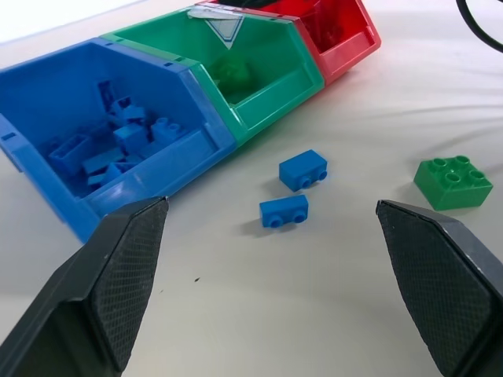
**6cm wide hole, the blue block seen at <304, 169> pass or not
Return a boolean.**
True

**Is the green stud-topped block seen at <451, 184> or the red block seen at <338, 31> the nearer one?**
The green stud-topped block.

**I'm wondering how far the green stud-topped block seen at <451, 184> is from the blue block seen at <304, 169>. Report lengths in centimetres.**
9.6cm.

**Tell me the distance from the viewpoint to the blue block seen at <304, 169>. Report lengths in centimetres.**
22.8cm.

